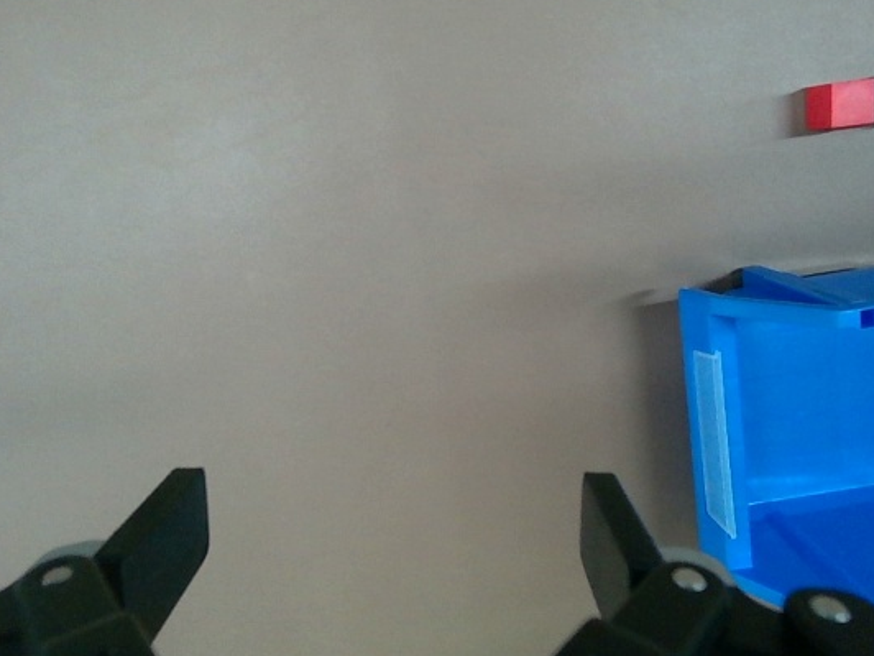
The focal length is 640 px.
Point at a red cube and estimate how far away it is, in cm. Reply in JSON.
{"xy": [843, 104], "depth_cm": 50.1}
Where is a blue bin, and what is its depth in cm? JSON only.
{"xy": [820, 375], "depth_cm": 56.6}
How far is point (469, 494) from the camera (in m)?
0.578
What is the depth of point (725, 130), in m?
0.531
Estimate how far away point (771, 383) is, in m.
0.568
